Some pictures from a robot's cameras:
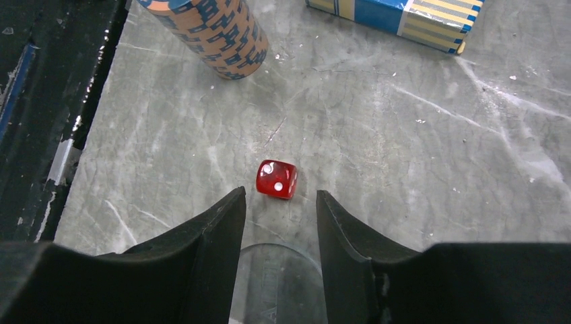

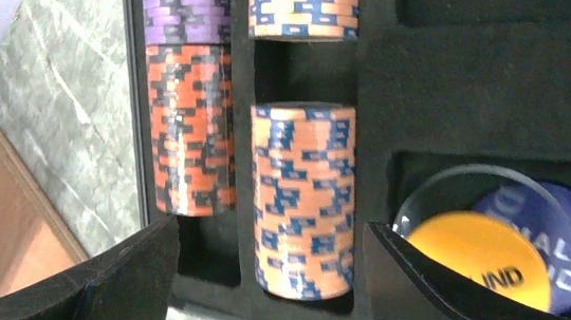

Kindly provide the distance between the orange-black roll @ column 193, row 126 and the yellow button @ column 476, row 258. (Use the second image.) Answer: Roughly 11.2cm in a straight line.
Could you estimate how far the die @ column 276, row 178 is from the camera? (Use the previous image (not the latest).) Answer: That's 14.7cm.
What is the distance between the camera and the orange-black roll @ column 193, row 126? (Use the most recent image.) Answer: I'd estimate 17.8cm.
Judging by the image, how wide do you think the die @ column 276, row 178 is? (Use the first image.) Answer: About 2.1cm, judging by the image.
